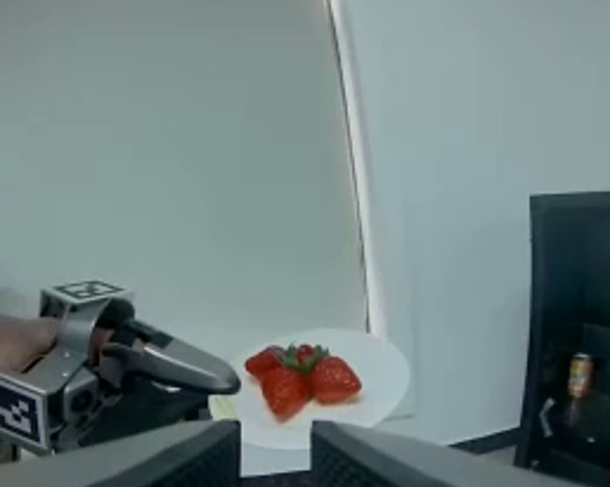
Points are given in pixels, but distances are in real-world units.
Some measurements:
[request] Give an estimate of the distance between the point at (509, 242) and the point at (93, 157).
[reply] 162 centimetres
[request] Let me know the depth of the point at (575, 414).
[reply] 87 centimetres
[request] How far away from the viewer does the point at (93, 157) sit?
[reply] 126 centimetres
[request] What depth would a depth sensor at the camera report for the point at (336, 398)?
[reply] 25 centimetres
[request] Give me the depth of the point at (455, 166).
[reply] 119 centimetres
[request] Distance of the point at (509, 242) from the lens?
[reply] 123 centimetres
[request] Along the viewing direction, how far away is the point at (204, 131)?
[reply] 127 centimetres
[request] Range to the point at (213, 320)?
[reply] 134 centimetres
